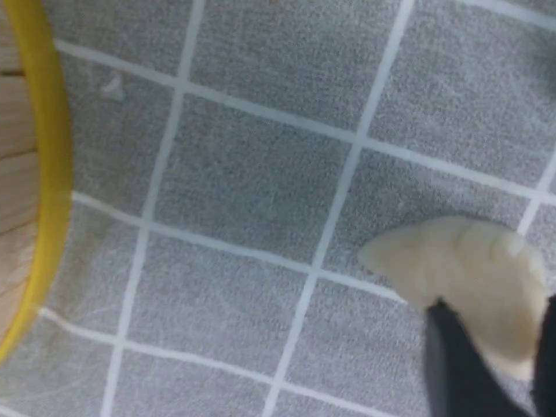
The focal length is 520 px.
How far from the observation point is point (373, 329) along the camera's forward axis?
0.151 metres

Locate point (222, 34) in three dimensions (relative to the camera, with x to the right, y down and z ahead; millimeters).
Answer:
(-14, -44, 134)

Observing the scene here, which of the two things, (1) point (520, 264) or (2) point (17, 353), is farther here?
(2) point (17, 353)

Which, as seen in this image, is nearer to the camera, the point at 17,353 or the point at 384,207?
the point at 384,207

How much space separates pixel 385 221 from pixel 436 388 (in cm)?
6.1

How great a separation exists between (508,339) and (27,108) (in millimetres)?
126

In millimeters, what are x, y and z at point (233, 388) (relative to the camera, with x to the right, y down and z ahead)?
(-14, 55, 161)

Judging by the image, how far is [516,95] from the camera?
13.1 centimetres

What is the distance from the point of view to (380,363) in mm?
152

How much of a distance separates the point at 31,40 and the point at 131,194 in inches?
1.76

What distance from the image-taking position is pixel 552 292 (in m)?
0.143

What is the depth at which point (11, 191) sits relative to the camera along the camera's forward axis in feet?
0.407

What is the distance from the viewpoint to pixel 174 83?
13.8 centimetres

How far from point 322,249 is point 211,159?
39mm

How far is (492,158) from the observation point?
135 millimetres

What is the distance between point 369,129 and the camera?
13.6 cm

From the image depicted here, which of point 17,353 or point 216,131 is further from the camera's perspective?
point 17,353

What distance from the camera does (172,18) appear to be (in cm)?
13.4

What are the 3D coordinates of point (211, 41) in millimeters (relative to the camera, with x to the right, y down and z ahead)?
(-17, -42, 135)

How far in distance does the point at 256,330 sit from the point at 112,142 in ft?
0.221

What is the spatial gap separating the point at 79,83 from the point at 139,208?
0.036 meters
